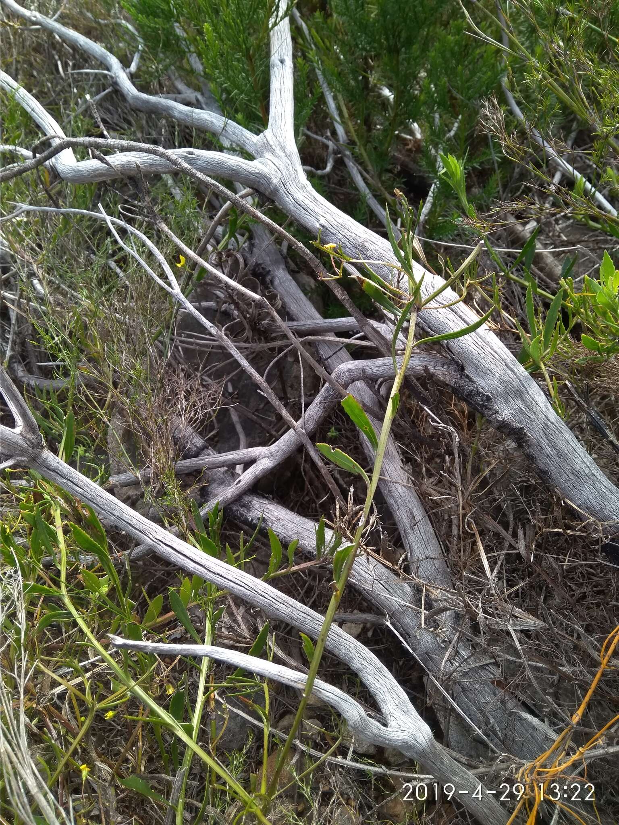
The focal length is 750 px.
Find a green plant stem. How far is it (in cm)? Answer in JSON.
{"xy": [350, 559], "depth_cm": 47.6}
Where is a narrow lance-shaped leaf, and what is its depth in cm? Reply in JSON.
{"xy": [457, 331], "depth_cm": 57.3}
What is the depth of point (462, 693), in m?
0.689
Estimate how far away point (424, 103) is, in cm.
81.6
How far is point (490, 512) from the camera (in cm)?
74.7
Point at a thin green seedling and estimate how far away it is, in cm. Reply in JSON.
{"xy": [352, 465], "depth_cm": 49.9}
